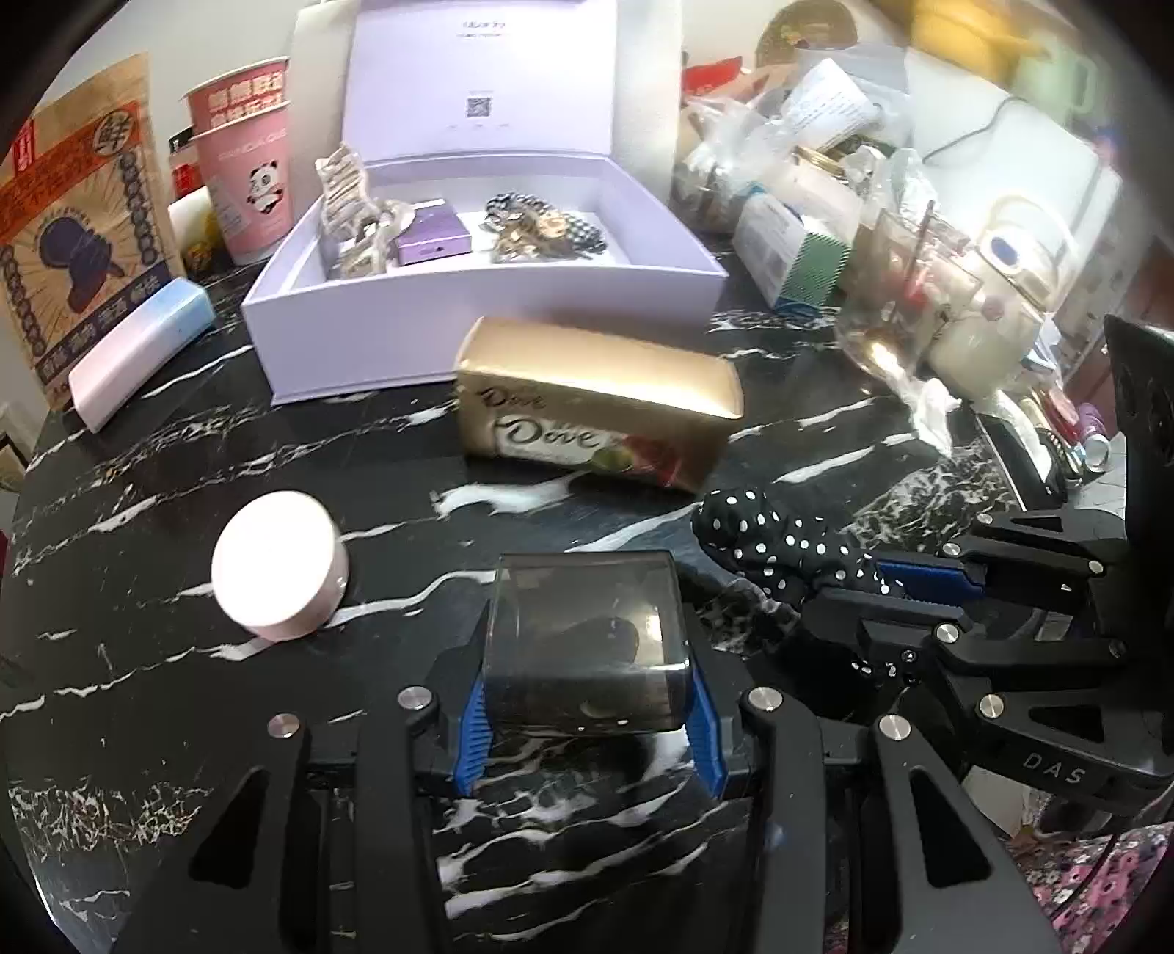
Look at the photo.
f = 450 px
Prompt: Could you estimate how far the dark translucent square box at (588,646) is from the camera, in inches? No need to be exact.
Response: 4 in

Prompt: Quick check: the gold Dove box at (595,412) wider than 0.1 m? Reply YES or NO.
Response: NO

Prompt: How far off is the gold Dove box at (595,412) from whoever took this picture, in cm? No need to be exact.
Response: 15 cm

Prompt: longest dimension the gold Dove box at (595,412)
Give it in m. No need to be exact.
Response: 0.10 m

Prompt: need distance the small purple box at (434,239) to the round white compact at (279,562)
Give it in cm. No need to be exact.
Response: 24 cm

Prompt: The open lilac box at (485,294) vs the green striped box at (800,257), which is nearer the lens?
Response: the open lilac box

